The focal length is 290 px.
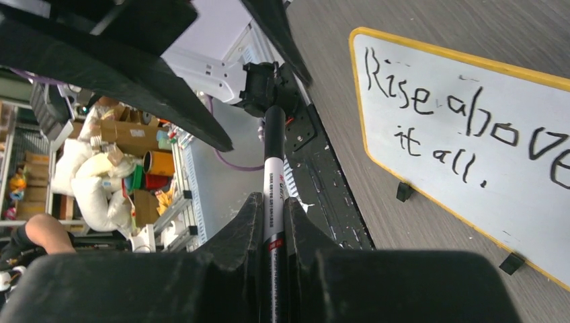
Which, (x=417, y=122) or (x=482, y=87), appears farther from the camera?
(x=417, y=122)

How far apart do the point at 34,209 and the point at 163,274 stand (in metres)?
4.213

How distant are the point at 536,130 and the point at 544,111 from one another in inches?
0.71

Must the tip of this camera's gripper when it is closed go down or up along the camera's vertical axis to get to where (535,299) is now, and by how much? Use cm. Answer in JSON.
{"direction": "down", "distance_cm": 12.7}

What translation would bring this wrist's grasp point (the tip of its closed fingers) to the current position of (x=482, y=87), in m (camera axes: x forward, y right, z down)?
(0.074, 0.160, -0.079)

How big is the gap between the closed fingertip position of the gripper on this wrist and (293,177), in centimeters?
44.4

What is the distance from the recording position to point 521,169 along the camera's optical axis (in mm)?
239

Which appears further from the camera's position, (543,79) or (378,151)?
(378,151)

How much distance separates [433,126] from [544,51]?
174mm

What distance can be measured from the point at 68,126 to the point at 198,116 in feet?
2.181

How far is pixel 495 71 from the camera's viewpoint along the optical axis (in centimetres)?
20.9

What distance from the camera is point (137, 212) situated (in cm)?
273.3

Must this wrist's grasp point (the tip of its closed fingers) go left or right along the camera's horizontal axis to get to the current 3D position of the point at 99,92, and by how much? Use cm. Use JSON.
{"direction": "left", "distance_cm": 8.5}

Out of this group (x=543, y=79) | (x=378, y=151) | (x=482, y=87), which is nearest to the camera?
(x=543, y=79)

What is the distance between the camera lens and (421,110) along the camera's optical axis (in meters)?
0.294

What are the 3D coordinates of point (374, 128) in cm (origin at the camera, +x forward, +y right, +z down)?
(38.8, 12.4, -4.9)

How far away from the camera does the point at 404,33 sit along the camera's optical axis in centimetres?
45.4

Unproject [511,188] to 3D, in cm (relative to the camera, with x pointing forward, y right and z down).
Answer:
(26.0, 20.7, 2.1)

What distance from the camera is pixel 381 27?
1.595ft

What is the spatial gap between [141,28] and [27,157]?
167.29 inches

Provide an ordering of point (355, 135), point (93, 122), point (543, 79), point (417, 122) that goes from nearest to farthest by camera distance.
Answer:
point (543, 79), point (417, 122), point (355, 135), point (93, 122)

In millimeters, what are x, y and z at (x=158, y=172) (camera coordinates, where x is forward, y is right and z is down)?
(2871, -1211, 73)

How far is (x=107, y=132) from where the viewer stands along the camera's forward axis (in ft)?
9.240

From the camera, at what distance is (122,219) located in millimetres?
2860

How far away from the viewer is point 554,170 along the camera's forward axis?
0.216m

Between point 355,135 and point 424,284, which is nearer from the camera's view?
point 424,284

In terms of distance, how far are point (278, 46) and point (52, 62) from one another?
0.328 feet
